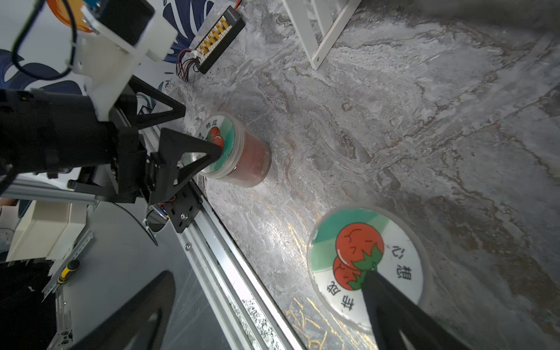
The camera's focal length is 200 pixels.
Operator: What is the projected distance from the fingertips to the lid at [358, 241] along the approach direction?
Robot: Approx. 4.9 cm.
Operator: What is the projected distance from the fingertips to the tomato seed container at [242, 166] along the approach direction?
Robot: Approx. 17.2 cm.
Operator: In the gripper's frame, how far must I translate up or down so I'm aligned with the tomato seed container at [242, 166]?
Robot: 2.3 cm down.
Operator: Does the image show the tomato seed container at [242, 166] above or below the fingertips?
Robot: Above.
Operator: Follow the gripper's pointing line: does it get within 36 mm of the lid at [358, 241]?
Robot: No.
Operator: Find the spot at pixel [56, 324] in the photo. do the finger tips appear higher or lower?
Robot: Higher.
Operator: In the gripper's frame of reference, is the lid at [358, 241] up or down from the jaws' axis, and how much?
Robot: 2.3 cm down.
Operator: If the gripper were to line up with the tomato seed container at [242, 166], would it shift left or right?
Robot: Left.
